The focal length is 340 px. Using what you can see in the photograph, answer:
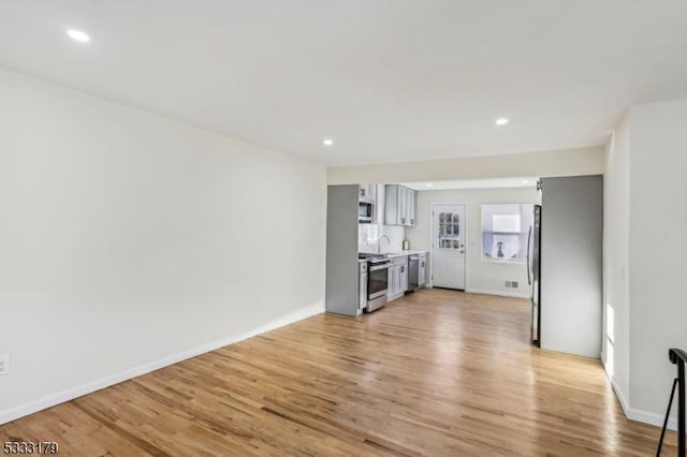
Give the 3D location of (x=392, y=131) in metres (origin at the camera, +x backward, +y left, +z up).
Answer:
(-3.61, -0.52, 1.04)

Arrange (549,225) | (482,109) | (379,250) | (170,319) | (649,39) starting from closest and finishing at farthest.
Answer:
(649,39), (482,109), (170,319), (549,225), (379,250)

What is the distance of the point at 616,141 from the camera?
3219 mm

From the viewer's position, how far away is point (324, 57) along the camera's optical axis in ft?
6.82

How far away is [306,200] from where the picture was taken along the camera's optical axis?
534cm

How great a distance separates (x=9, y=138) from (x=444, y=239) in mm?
7820

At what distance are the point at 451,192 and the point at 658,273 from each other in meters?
5.88

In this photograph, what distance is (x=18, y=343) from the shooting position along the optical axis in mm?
2441

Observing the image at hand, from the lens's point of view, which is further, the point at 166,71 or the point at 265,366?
the point at 265,366

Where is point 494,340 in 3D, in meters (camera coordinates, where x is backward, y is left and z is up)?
(-4.45, -1.99, -1.48)

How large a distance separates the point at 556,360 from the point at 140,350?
4358 millimetres

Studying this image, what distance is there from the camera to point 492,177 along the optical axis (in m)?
4.57

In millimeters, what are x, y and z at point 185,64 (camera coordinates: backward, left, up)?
(-2236, 1047, 1083)

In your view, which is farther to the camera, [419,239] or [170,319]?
[419,239]

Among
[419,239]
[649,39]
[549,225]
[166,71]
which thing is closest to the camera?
[649,39]

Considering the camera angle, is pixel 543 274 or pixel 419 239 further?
pixel 419 239

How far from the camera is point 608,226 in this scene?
3578 mm

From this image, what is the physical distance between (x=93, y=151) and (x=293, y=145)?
2140 mm

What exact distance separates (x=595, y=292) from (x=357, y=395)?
10.0ft

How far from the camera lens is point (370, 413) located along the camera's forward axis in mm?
2604

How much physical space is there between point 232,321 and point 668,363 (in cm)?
410

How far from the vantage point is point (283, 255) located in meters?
4.90

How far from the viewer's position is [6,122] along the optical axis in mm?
2369
